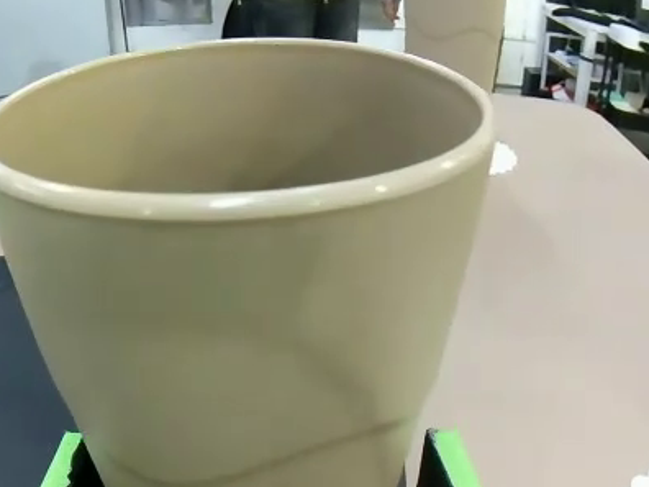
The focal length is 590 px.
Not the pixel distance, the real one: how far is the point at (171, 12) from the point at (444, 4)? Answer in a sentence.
The actual distance between the point at (171, 12) and the point at (444, 4) is close to 387.7 centimeters.
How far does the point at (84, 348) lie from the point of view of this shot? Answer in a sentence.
The camera sees the point at (84, 348) at a depth of 7.4 centimeters.
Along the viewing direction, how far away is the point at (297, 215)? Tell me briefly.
The depth of the point at (297, 215) is 6.2 centimeters.
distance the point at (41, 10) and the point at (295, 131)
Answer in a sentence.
As the crow flies, the point at (41, 10) to the point at (295, 131) is 427.2 centimeters.
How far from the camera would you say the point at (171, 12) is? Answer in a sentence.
In this image, the depth of the point at (171, 12) is roughly 383.3 centimeters.
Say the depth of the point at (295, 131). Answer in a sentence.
The distance from the camera to the point at (295, 131) is 13.8 centimeters.
